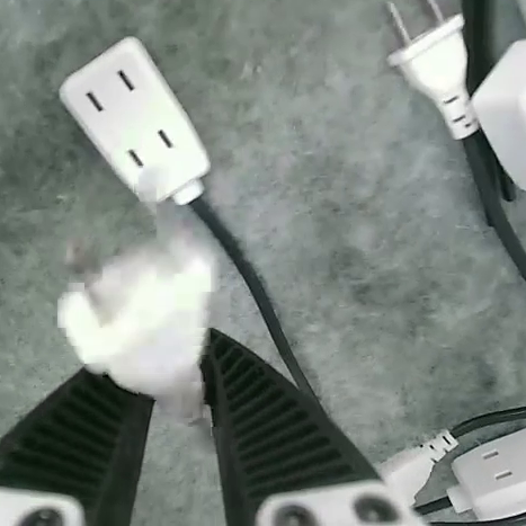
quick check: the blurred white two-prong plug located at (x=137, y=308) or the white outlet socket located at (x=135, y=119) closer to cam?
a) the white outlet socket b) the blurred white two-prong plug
b
